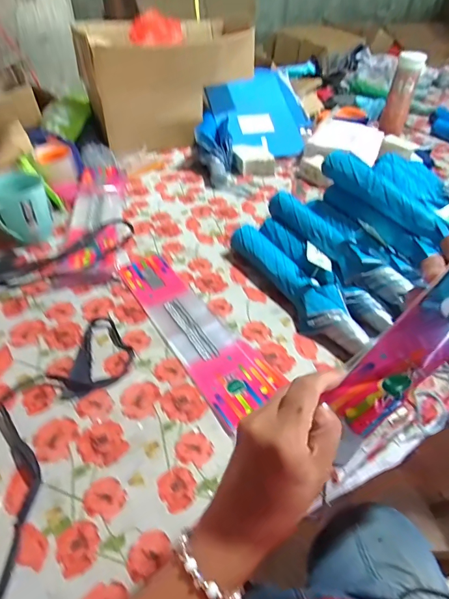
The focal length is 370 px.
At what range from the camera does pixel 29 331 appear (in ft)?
1.651

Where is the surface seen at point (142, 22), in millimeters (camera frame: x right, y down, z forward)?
(-190, -645, 879)

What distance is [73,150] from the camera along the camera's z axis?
81.0cm

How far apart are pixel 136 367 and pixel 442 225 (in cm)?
45.5

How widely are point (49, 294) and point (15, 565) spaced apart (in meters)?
0.353

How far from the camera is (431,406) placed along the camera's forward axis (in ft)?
1.499

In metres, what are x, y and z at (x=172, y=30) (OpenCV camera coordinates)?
(-0.126, -0.645, 0.905)

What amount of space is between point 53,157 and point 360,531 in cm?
86.4

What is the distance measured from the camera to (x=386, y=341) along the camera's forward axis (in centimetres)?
25.6

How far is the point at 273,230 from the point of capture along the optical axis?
0.639 metres

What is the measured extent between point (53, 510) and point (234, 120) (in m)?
0.954

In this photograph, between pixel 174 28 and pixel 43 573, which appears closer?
pixel 43 573

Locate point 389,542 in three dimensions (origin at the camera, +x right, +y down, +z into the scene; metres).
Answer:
(0.213, 0.315, 0.463)

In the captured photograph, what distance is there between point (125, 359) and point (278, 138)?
791mm

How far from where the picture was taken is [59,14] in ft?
3.468

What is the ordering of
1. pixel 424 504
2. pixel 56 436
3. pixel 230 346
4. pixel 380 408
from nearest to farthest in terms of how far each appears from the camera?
pixel 380 408, pixel 56 436, pixel 230 346, pixel 424 504

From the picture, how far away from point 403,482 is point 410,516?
0.103 metres

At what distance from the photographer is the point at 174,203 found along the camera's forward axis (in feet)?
2.541

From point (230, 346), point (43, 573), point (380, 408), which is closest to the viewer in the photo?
point (380, 408)

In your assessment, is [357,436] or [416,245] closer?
[357,436]

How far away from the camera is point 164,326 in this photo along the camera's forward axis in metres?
0.517

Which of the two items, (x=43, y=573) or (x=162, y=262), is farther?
(x=162, y=262)

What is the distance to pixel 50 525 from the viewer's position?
332mm
